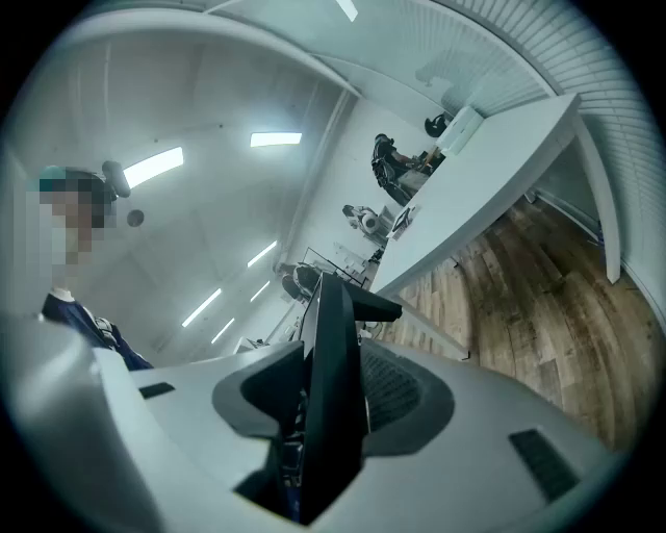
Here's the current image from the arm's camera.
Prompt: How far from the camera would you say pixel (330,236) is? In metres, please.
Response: 4.977 metres

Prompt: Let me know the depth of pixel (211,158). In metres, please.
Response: 2.011 metres

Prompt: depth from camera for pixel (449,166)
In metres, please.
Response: 0.731 metres

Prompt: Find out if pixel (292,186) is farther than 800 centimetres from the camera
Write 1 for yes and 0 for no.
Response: 0

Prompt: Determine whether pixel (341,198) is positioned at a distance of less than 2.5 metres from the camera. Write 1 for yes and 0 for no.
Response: 0

